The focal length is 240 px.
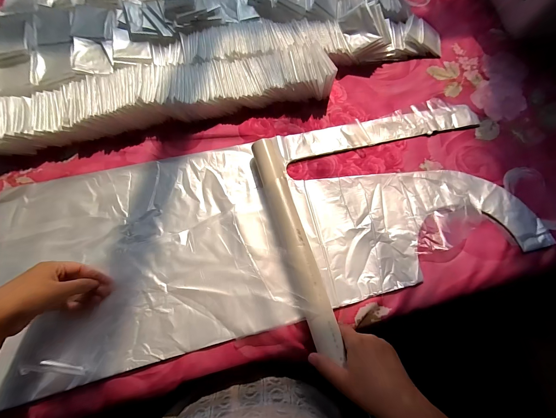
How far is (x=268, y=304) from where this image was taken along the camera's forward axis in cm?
35.8

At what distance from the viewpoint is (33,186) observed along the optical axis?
398mm

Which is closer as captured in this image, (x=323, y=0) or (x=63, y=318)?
(x=63, y=318)

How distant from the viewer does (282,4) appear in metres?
0.50

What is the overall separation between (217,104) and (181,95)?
0.202ft

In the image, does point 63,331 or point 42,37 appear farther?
point 42,37

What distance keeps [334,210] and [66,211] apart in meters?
0.44

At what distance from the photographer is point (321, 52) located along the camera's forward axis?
45.6 cm

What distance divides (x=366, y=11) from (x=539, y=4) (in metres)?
0.38

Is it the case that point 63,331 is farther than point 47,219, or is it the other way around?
point 47,219

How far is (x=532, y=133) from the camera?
1.594 feet

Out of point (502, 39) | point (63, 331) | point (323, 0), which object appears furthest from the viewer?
point (502, 39)

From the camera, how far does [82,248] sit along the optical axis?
0.37 meters

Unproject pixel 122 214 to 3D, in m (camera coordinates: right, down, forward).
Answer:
(-0.251, 0.009, 0.396)

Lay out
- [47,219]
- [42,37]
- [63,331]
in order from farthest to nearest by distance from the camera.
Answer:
[42,37], [47,219], [63,331]

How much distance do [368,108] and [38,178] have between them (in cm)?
60.8

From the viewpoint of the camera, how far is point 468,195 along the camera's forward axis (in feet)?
1.35

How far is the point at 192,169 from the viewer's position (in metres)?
0.43

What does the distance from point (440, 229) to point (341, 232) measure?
0.16m

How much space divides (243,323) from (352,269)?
0.18 metres

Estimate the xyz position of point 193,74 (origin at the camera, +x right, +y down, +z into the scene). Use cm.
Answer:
(-15.4, -24.4, 44.5)

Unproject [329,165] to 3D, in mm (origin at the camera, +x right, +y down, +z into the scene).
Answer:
(95, -79, 452)

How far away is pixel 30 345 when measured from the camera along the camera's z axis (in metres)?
0.32
